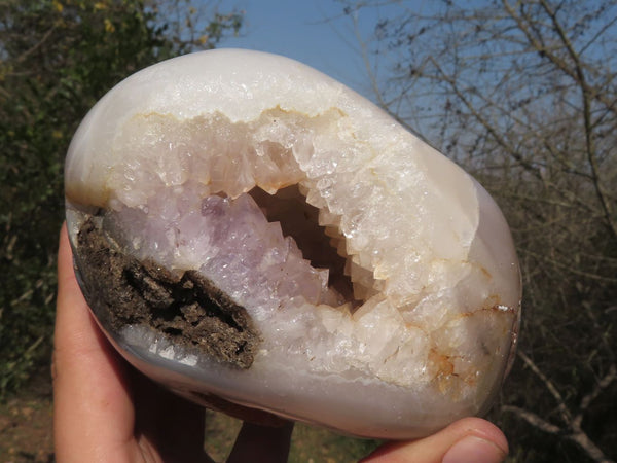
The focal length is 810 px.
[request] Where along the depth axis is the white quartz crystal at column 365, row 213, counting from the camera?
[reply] 19.8 centimetres.
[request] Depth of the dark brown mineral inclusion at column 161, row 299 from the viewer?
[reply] 19.2 centimetres.
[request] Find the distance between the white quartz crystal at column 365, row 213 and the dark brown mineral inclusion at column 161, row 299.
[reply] 5.3 centimetres.
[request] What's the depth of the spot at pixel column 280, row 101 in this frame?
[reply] 19.8 centimetres.
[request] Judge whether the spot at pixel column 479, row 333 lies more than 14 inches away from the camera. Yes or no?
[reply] No.
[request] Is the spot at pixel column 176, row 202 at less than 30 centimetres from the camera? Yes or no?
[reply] Yes.
